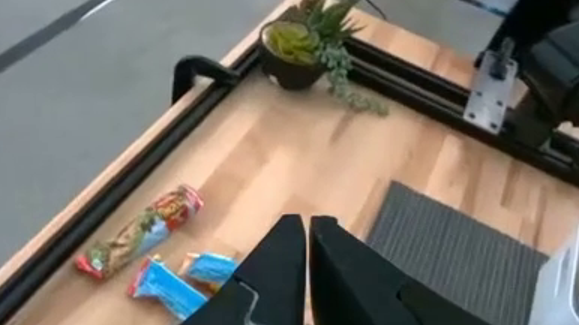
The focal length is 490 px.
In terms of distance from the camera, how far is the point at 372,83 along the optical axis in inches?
26.86

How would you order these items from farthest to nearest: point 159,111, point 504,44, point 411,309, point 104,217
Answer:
point 159,111, point 504,44, point 104,217, point 411,309

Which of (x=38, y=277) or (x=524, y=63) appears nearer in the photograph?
(x=38, y=277)

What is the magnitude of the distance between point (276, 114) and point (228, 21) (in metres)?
1.642

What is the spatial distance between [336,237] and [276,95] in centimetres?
56.1

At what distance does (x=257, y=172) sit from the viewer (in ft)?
1.818

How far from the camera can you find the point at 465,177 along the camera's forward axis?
61.6cm

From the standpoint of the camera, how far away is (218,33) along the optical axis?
6.796ft

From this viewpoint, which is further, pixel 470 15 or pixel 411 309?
pixel 470 15

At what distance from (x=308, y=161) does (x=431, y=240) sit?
0.164m

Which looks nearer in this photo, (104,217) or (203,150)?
(104,217)

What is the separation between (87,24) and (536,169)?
1833mm

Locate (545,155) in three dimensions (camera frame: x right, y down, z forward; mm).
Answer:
(332, -10, 649)

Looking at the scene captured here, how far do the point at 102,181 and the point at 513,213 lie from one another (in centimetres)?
47.4

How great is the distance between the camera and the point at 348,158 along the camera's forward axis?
1.963 ft

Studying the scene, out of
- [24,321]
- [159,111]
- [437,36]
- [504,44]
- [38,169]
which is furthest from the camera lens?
[437,36]

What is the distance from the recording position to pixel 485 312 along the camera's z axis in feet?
1.638

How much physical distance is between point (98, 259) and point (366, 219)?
28.2 centimetres

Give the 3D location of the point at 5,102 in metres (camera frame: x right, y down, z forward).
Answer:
(-0.984, -0.208, 1.614)

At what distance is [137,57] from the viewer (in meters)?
1.879

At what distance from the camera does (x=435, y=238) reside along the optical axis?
1.790 feet

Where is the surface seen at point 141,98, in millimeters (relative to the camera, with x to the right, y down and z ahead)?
(-543, -237, 1747)

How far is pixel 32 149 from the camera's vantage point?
1515 mm
